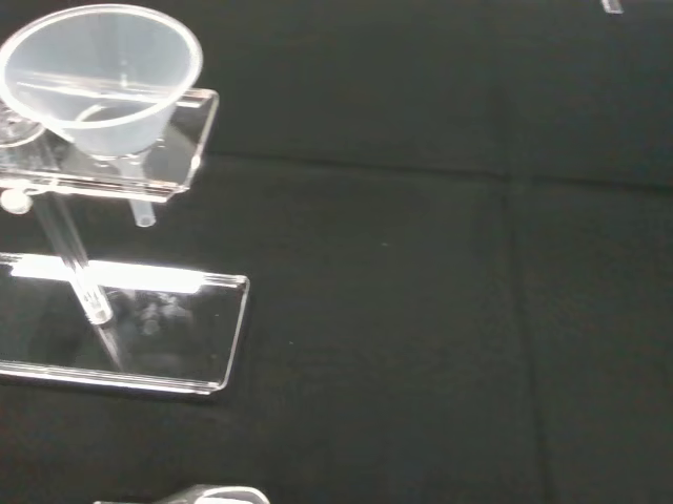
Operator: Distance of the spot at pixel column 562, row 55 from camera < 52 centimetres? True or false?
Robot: False.
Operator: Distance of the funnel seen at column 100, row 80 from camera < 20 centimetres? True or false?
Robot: False.
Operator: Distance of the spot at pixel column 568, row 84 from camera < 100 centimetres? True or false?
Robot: True.
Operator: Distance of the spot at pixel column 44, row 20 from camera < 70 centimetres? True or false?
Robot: True.
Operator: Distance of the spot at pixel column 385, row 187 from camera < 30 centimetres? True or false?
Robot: False.
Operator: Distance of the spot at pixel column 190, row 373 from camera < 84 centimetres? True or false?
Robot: True.
